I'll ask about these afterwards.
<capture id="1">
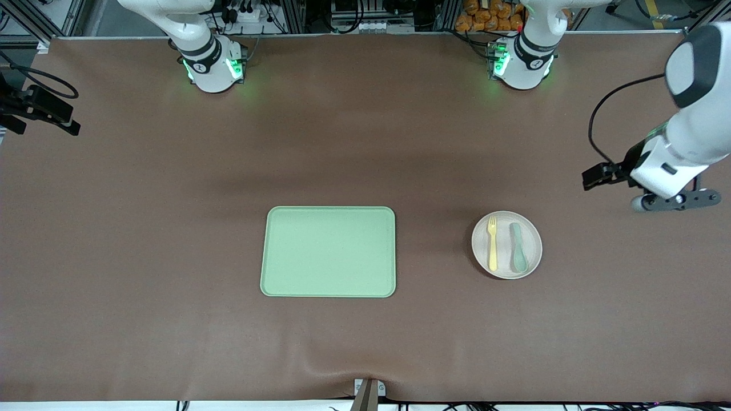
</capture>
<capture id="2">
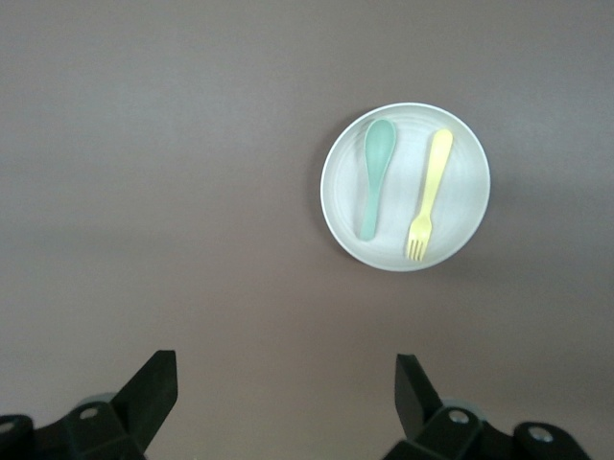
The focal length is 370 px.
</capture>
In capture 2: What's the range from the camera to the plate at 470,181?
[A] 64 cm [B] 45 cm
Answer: B
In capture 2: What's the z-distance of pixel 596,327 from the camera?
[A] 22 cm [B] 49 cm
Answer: B
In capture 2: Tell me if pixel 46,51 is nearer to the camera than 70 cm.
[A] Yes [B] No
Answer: A
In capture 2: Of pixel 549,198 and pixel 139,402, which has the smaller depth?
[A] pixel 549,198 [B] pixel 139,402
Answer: B
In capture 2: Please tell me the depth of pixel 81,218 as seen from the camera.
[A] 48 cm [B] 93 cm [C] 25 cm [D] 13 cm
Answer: A
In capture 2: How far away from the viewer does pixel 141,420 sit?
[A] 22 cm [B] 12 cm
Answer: B
